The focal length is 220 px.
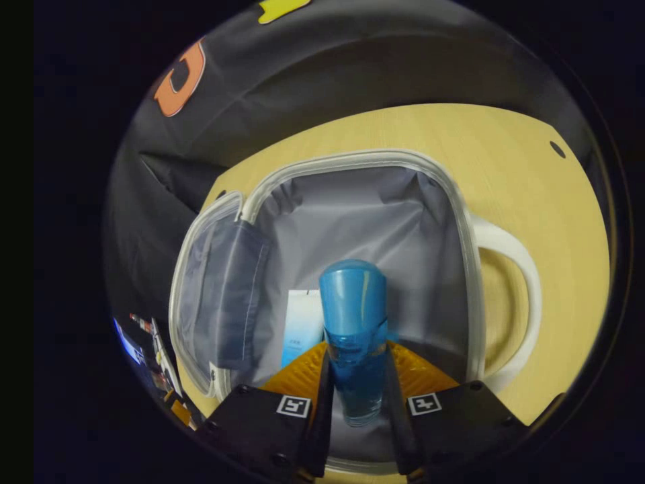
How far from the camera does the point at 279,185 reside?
26.2 cm

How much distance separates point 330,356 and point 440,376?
0.061 meters

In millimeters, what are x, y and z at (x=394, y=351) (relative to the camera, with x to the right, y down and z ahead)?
(40, 71, 108)

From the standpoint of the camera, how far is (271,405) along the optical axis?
0.060m

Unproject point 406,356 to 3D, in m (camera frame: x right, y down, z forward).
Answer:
(0.045, 0.071, 0.099)

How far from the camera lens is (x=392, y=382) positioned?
3.07 inches

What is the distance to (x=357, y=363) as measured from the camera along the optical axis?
0.330 feet

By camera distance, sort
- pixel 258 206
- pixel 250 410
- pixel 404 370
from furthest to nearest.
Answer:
pixel 258 206, pixel 404 370, pixel 250 410

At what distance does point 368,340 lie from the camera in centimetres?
10.3

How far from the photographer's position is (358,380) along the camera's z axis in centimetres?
9.9

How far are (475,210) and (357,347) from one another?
23.4 centimetres

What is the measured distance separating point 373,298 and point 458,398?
71 millimetres

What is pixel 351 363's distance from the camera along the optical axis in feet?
0.332

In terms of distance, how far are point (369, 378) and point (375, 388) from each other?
1.1cm

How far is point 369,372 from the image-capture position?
0.329 ft

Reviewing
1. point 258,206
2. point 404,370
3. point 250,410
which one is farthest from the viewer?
point 258,206

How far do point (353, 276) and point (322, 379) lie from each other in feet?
0.201

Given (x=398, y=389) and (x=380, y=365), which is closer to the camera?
(x=398, y=389)

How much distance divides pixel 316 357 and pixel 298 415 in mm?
55

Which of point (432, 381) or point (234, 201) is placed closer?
point (432, 381)

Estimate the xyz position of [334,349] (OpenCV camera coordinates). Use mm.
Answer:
(5, 66, 106)

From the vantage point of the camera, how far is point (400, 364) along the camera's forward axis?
93 millimetres
